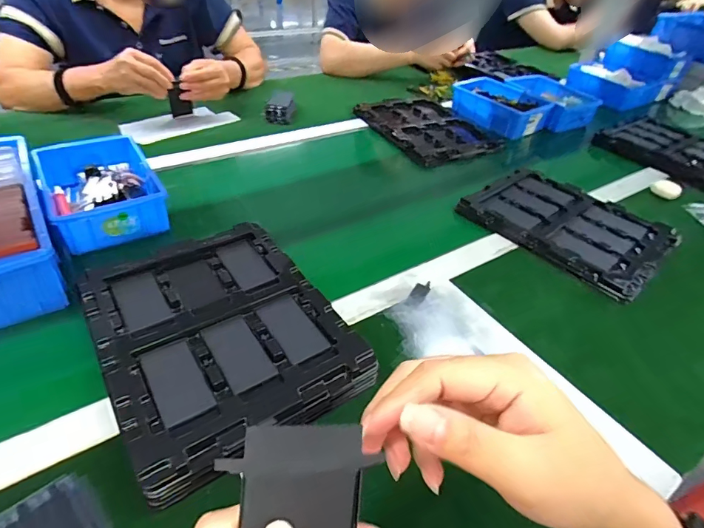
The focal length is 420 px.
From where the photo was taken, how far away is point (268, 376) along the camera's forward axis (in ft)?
1.283

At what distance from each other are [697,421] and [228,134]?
853 mm

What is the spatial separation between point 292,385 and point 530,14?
69.33 inches

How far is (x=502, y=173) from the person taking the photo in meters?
0.760

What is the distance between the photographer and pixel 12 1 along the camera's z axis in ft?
2.666

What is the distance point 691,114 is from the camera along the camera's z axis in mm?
1097

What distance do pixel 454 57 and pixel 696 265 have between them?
74.7 centimetres

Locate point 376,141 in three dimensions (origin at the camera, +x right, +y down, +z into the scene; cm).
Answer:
(5.0, -24.8, 85.8)

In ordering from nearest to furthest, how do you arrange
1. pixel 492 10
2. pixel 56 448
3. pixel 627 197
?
pixel 56 448
pixel 627 197
pixel 492 10

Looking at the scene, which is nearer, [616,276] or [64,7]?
[616,276]

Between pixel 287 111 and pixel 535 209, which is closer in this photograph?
pixel 535 209

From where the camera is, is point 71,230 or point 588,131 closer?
point 71,230

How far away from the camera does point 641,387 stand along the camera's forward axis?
48.5 centimetres

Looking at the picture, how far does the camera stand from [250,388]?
0.381 m

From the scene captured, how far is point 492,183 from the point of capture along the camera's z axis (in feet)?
2.368

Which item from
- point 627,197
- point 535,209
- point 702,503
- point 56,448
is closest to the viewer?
point 56,448

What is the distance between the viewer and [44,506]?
321mm

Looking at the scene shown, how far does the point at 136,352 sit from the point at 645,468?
48.5 cm

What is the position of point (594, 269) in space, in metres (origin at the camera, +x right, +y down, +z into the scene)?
(0.332, 0.008, 0.580)

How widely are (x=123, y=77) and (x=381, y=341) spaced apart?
0.670 metres

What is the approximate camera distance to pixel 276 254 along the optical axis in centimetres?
52.0

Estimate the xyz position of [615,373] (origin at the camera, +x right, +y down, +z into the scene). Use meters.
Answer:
(0.313, 0.130, 0.502)

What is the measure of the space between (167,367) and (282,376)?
107 millimetres
